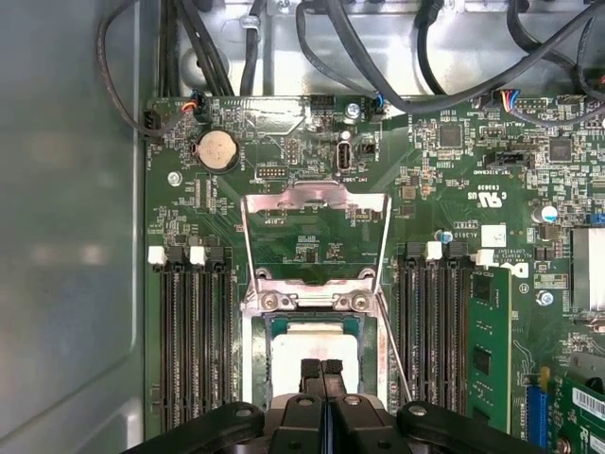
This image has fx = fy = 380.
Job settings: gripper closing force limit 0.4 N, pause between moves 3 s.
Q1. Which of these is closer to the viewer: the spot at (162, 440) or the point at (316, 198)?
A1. the spot at (162, 440)

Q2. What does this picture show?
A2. It shows a black gripper over the processor socket of a green computer motherboard in a metal case.

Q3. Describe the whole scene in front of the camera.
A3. A green circuit board is mounted inside a metal chassis, with a processor socket in the middle and memory slots on both sides. Dark cables run across the top, and a round coin battery sits near the upper left of the board. A black gripper reaches in from the bottom, close to the socket.

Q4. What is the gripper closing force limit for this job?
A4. The gripper closing force limit is 0.4 N.

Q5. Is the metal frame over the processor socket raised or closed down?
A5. The metal frame is raised.

